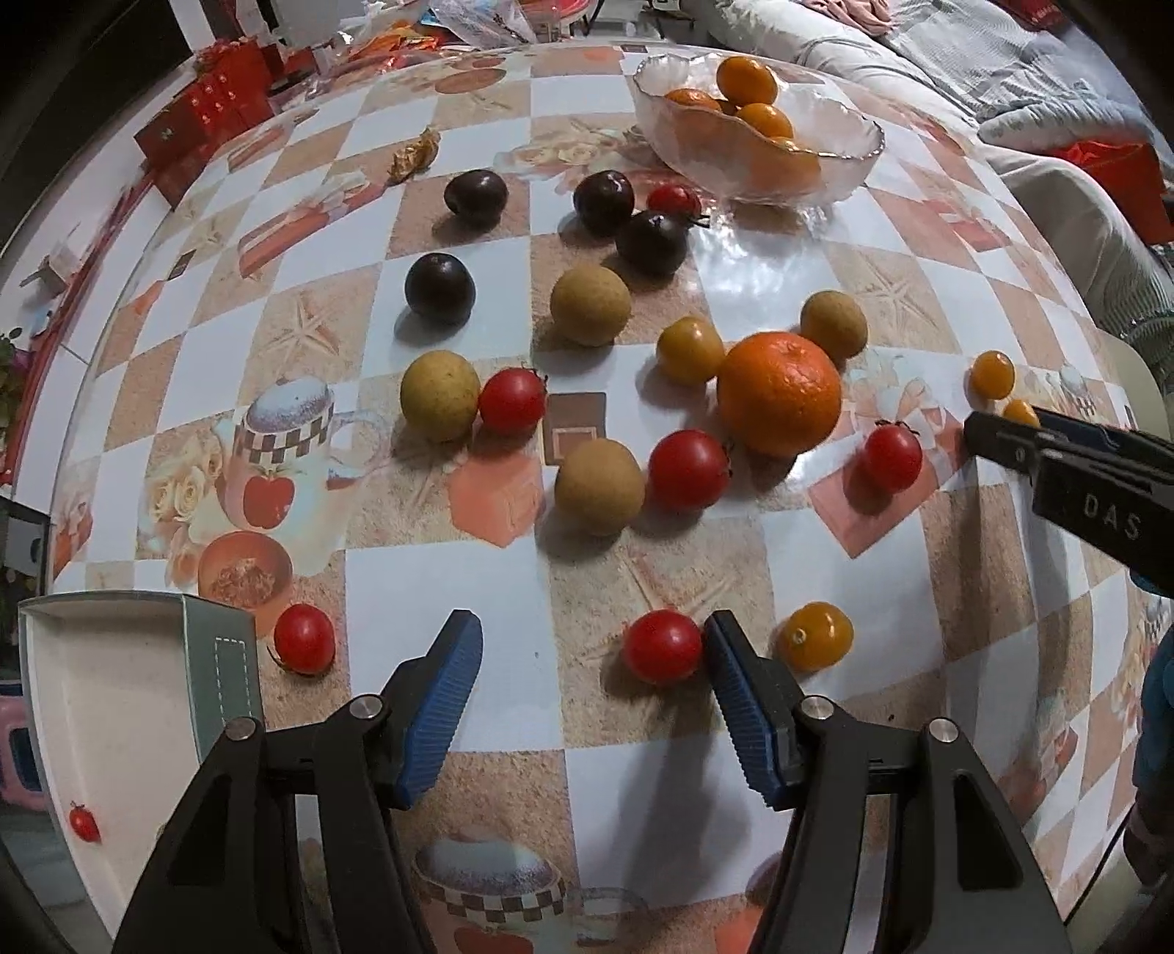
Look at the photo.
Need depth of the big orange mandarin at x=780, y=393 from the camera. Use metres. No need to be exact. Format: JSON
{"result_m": 0.11}
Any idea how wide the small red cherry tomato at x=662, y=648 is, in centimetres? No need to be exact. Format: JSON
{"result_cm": 2}
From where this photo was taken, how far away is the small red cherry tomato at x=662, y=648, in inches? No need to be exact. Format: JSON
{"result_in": 4}
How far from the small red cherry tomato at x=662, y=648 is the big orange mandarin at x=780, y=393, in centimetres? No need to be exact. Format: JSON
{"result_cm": 7}
